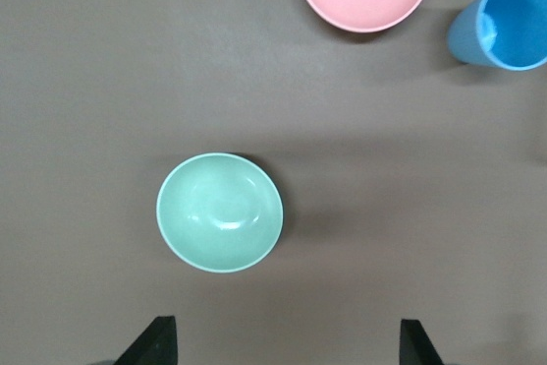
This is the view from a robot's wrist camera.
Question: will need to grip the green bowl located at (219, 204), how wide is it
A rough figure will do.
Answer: Roughly 14 centimetres.

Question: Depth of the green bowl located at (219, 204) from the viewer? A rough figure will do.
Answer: Estimated at 45 centimetres.

